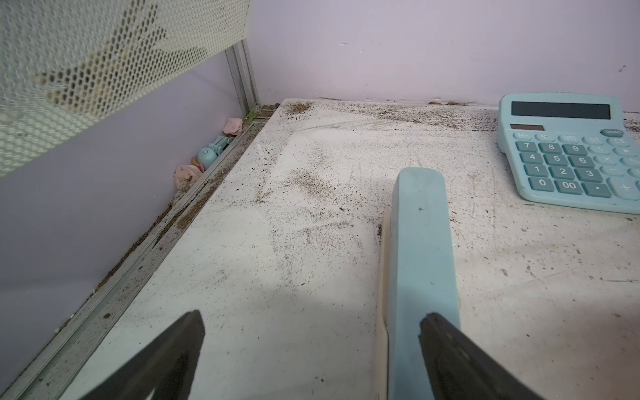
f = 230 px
Prompt: If I'm looking through this camera, how far away is the spot at x=508, y=243? Roughly is fine.
Response: It's about 20 cm away.

Prompt: how far between the spot at x=479, y=83 and the spot at x=58, y=359
Roughly is fine.
Response: It comes to 55 cm.

Prompt: Estimate how far from the lens the spot at x=58, y=359 is. Roughly is fine.
Response: Roughly 17 cm from the viewpoint.

Prompt: What is the distance between the camera and the spot at x=490, y=44? Roughly is fine.
Response: Roughly 31 cm from the viewpoint.

Prompt: Camera distance of the spot at x=459, y=237? Roughly is fine.
Response: About 21 cm.

Prompt: How much extra depth does the spot at x=479, y=83 have over the spot at x=427, y=218? Roughly is fine.
Response: by 20 cm

